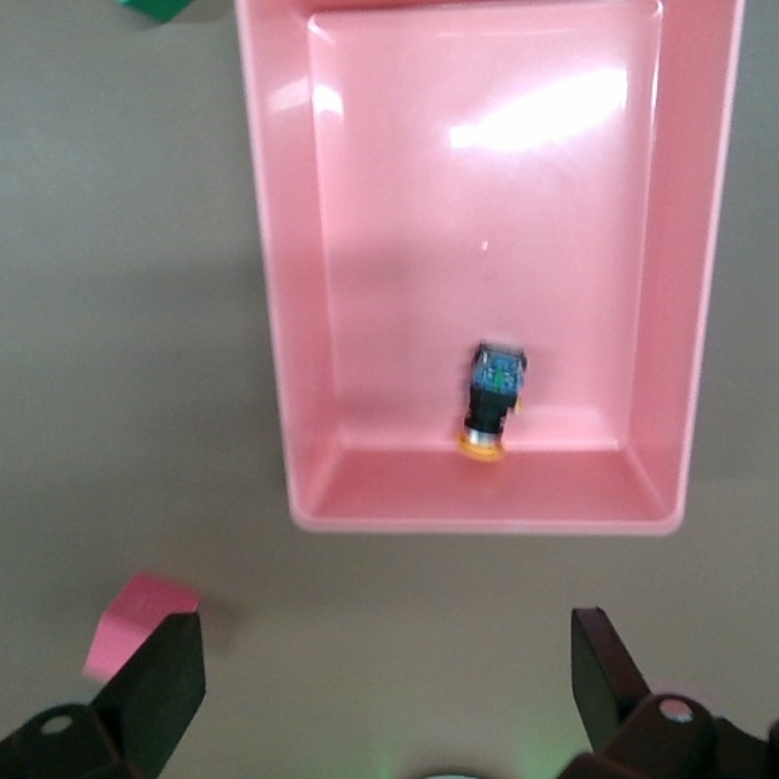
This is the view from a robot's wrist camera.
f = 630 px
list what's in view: A pink bin, a small black part with a blue end and a yellow end, a pink block, part of a green object, and the dark gripper fingers.
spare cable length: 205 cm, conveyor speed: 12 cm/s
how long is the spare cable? The spare cable is 205 cm long.
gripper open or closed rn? It's open, with the two fingers spread well apart.
Report the distance the button near <494, 398> lies ahead of the fingertips along the gripper's heading. About 27.5 cm.
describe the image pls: A top-down wrist-camera view of a pink plastic bin on a grey surface with a small black, blue and yellow part inside it, and dark gripper fingers at the bottom of the frame.
how far is the button near <494, 398> off the gripper centerline, left or right? Right: 5.8 cm.
Teleop check — nudging the hand 70 cm forward, would it still be short of the tray near <474, 244>? (Y/N) N.
